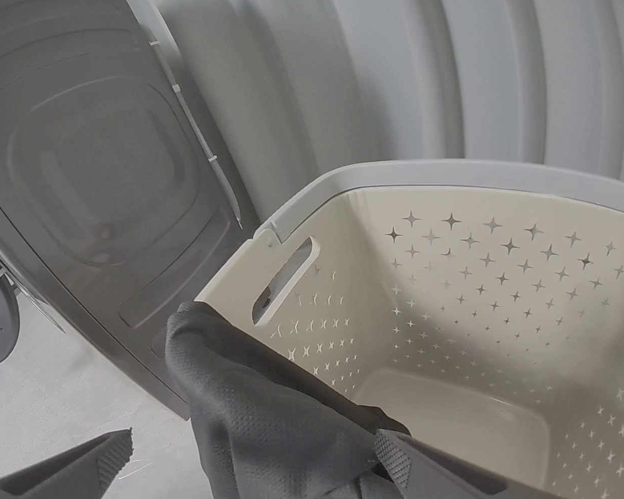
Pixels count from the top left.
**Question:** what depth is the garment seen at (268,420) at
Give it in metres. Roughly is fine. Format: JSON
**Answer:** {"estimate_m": 0.09}

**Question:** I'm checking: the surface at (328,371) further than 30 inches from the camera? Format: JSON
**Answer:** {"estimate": false}

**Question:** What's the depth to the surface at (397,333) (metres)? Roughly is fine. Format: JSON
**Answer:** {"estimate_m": 0.38}

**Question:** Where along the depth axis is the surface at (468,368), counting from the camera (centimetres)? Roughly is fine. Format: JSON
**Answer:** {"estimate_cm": 34}

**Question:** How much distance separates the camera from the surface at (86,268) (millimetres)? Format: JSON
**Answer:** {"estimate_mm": 260}

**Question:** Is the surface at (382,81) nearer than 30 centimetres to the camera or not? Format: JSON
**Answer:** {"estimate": false}

